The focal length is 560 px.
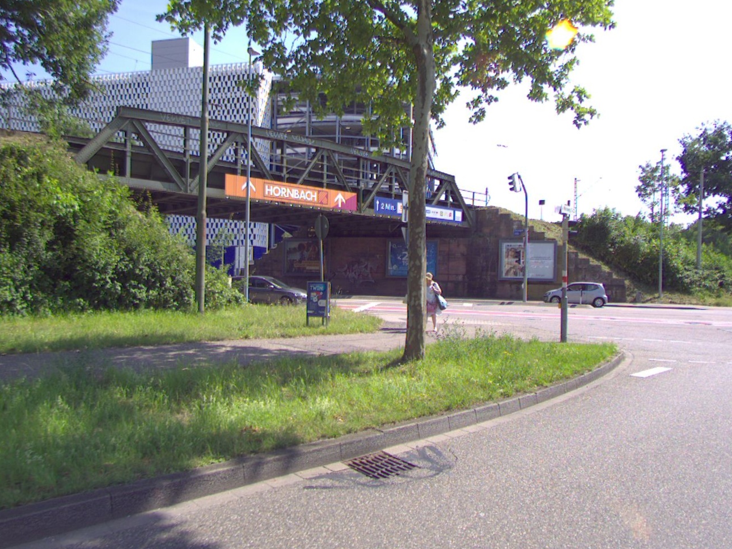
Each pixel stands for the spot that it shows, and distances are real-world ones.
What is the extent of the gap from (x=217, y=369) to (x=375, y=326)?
7.70 m

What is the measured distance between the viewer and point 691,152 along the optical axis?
2469 inches

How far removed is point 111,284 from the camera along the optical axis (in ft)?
47.5

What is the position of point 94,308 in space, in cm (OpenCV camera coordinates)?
(-749, 89, 1491)

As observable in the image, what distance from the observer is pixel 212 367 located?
7366 millimetres

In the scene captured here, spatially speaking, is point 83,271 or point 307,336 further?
point 83,271

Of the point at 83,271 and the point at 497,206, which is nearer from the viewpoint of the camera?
the point at 83,271

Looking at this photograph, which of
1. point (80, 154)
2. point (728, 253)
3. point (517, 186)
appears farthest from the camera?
point (728, 253)

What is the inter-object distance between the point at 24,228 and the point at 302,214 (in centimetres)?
2510

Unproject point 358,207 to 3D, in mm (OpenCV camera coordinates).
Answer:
(-501, -3943, 34455)

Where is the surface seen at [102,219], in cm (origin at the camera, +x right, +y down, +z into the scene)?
(-796, -159, 1641)

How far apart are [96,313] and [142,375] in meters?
8.03

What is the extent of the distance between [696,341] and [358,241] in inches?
1169

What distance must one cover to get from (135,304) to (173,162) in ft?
41.8

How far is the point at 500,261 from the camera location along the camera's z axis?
137 ft

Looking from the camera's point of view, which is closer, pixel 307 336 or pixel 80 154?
pixel 307 336

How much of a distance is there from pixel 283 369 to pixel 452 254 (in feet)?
115

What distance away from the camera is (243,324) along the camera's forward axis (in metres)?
14.1

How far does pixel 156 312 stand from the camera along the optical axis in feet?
48.6

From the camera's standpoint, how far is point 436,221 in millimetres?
39392

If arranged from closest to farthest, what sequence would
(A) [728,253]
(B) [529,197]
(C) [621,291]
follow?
(B) [529,197]
(C) [621,291]
(A) [728,253]

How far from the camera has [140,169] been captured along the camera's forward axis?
25.9 m

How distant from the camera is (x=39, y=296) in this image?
13571mm
